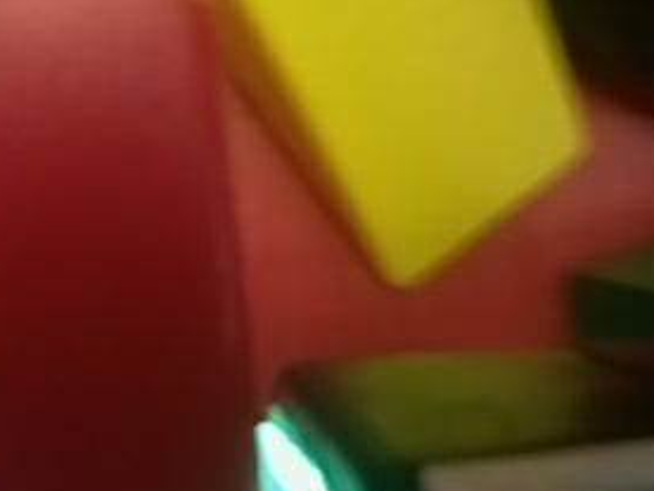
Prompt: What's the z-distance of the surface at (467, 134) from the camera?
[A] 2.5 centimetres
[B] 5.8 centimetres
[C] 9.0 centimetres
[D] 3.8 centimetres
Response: C

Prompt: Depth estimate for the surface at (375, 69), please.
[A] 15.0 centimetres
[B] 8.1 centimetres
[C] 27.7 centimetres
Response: B

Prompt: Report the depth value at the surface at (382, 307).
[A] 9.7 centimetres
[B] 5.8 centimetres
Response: A

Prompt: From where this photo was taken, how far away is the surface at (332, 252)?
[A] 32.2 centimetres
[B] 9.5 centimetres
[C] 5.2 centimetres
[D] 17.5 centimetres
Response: B

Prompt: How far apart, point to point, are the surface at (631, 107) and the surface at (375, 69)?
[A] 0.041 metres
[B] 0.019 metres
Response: A

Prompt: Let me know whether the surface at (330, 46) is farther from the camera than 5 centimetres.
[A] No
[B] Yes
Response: B

